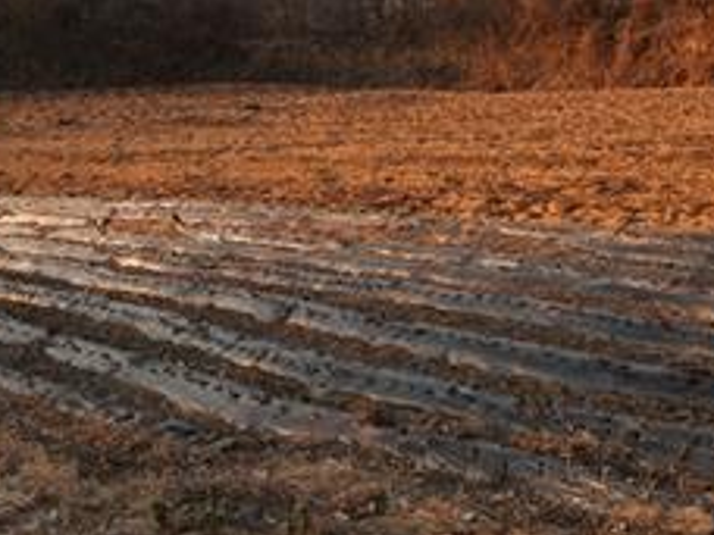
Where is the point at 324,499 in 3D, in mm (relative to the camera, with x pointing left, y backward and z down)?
(214, -9011, 1616)

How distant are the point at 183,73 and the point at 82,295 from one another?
33.4m

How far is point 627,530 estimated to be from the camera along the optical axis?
8048mm

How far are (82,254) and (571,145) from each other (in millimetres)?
11373

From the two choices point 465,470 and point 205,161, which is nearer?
point 465,470

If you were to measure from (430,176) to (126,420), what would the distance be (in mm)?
11954

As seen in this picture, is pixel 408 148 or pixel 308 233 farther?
pixel 408 148

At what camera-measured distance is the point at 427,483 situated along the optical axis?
9.10m

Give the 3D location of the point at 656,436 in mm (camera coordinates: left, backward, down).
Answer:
(-2278, -9370, 1272)

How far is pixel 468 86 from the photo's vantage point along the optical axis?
41.1m

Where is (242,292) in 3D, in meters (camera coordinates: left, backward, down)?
(1.30, -14.46, 0.26)

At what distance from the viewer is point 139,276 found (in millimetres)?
15728

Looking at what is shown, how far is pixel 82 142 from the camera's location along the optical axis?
31622mm

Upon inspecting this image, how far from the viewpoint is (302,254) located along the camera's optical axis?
16.1 m

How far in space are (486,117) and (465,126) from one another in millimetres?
1885

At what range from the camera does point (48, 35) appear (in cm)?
4921

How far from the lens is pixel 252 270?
1553 cm

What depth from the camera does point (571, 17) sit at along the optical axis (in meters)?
42.4

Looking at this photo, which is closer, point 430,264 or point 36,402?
point 36,402

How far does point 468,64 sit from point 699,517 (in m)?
36.0

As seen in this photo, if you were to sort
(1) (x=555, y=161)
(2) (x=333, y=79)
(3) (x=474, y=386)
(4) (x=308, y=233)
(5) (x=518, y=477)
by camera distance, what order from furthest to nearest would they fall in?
(2) (x=333, y=79)
(1) (x=555, y=161)
(4) (x=308, y=233)
(3) (x=474, y=386)
(5) (x=518, y=477)

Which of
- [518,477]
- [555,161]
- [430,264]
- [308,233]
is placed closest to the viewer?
[518,477]

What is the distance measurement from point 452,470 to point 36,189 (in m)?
17.4
